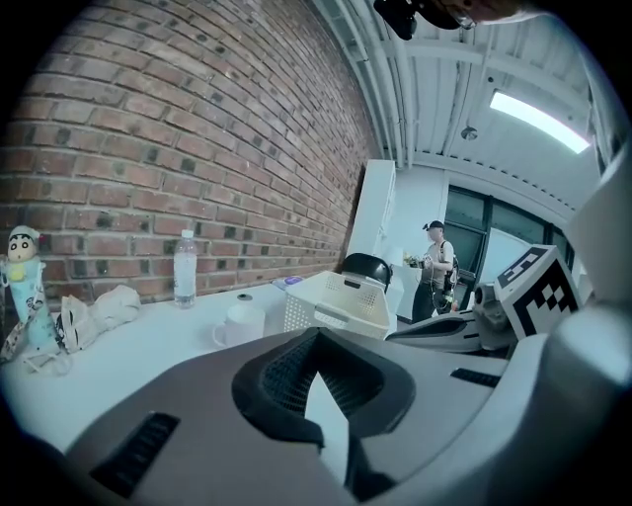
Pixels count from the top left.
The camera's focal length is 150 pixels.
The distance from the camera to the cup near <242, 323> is 25.2 cm.
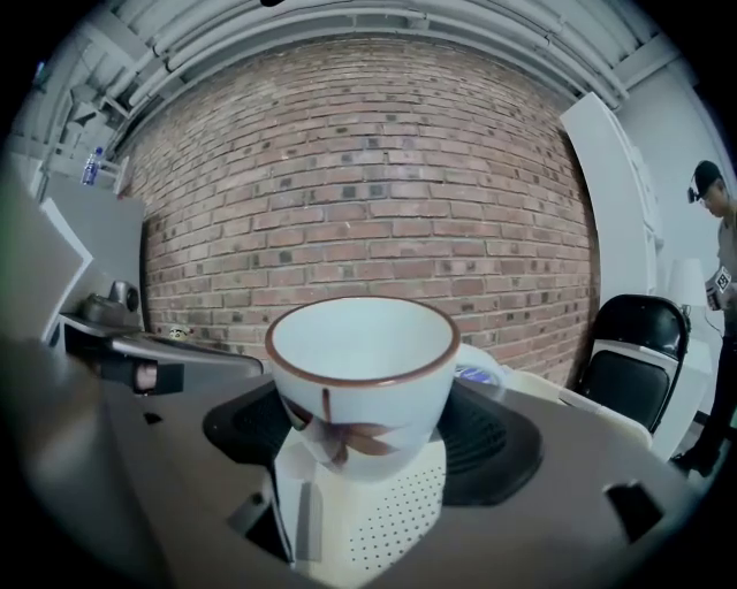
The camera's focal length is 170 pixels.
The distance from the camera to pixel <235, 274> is 47.8 cm.
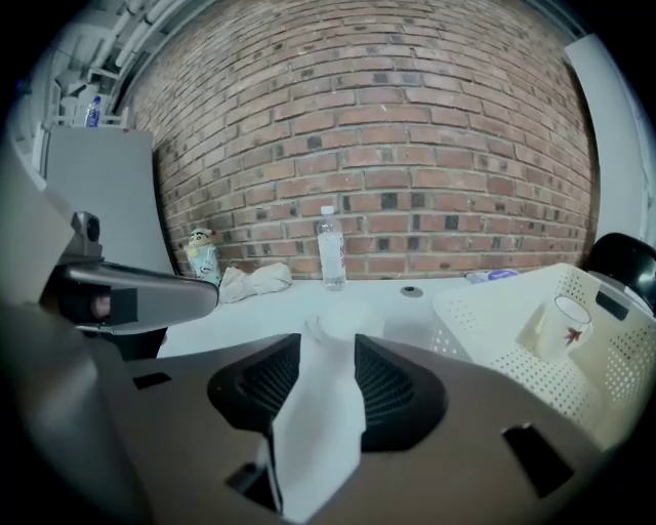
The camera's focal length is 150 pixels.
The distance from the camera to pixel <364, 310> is 19.4 cm.
